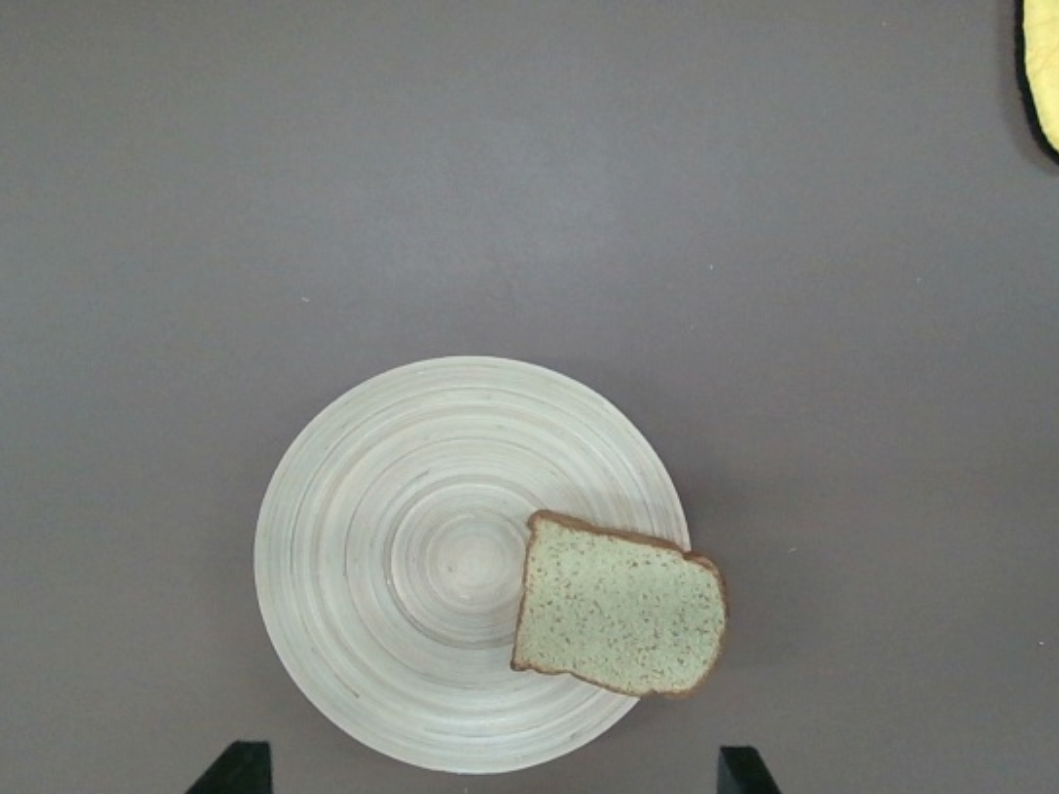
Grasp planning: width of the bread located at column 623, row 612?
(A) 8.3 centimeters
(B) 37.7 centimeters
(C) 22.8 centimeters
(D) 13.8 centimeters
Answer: (D) 13.8 centimeters
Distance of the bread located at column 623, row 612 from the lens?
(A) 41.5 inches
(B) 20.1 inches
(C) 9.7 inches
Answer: (B) 20.1 inches
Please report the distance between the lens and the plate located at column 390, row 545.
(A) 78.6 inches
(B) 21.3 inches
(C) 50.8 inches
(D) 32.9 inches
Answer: (B) 21.3 inches
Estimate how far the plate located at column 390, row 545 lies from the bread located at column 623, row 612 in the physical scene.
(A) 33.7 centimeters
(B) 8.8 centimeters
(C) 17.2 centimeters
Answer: (C) 17.2 centimeters
